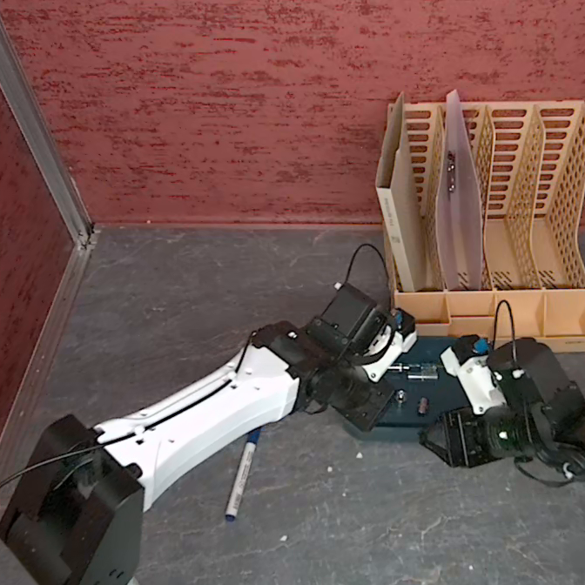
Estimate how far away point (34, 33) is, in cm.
96.0
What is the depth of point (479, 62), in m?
0.986
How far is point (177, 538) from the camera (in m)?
0.857
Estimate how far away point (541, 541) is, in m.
0.860
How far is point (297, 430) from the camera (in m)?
0.961
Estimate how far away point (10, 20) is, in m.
0.944
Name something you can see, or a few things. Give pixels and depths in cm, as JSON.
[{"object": "pale pink paper sheet", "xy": [458, 197], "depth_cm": 117.1}]
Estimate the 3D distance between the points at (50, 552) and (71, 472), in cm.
5.8
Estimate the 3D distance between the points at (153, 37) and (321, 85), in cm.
26.5
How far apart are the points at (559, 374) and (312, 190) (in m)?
0.685
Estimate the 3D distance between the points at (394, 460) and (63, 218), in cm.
78.2
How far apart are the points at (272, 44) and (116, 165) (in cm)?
39.6
